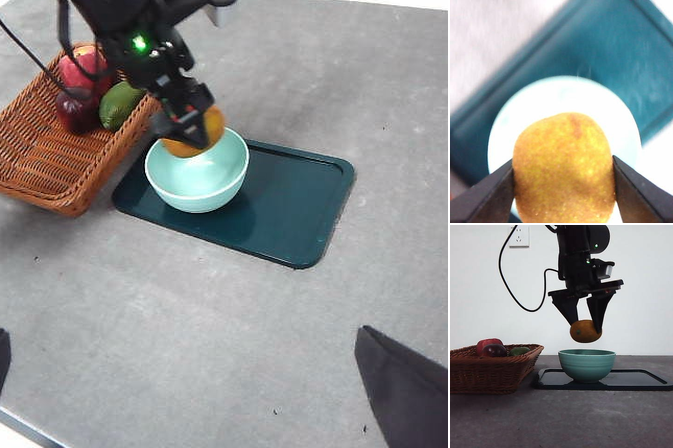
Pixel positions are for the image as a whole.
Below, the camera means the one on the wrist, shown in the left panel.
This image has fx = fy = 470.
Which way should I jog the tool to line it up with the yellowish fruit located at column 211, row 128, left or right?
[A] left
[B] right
[B]
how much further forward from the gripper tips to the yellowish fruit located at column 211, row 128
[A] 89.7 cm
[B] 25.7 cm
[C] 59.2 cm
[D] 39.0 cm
[D]
